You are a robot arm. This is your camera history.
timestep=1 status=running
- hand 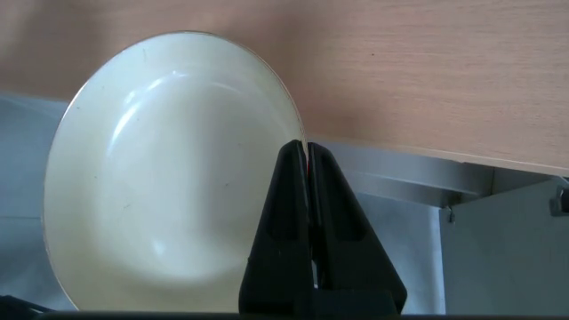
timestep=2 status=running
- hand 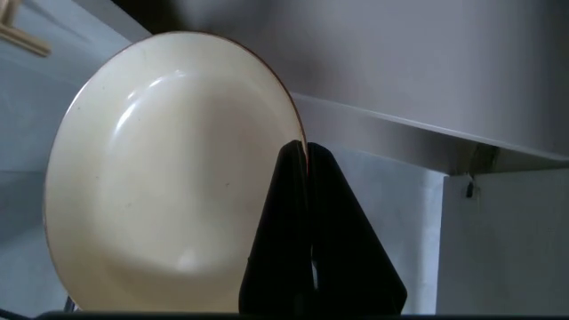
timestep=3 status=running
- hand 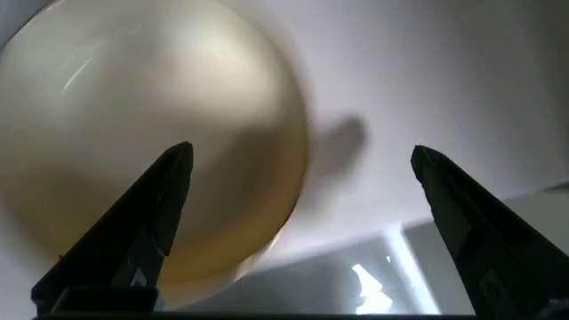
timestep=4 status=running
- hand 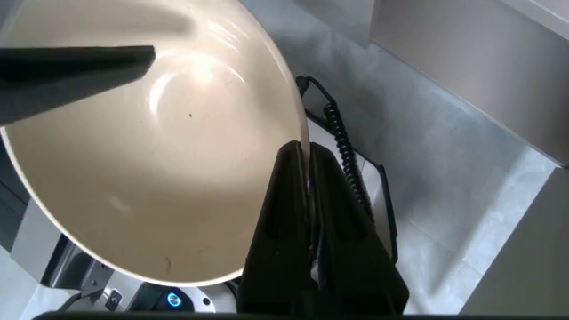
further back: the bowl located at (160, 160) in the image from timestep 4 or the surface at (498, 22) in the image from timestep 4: the surface at (498, 22) in the image from timestep 4
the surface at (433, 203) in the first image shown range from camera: 775 millimetres
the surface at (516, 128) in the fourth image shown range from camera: 514 millimetres
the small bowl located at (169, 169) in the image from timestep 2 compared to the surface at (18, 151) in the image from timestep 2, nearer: the small bowl located at (169, 169) in the image from timestep 2
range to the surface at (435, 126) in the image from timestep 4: 668 millimetres
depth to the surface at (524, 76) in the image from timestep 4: 513 millimetres
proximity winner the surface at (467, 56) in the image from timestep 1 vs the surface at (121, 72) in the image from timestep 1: the surface at (121, 72) in the image from timestep 1
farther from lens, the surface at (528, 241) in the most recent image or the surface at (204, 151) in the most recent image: the surface at (528, 241) in the most recent image
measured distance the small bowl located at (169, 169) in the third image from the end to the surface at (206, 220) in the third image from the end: 40 millimetres
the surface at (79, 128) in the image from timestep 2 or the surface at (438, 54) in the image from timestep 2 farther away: the surface at (438, 54) in the image from timestep 2
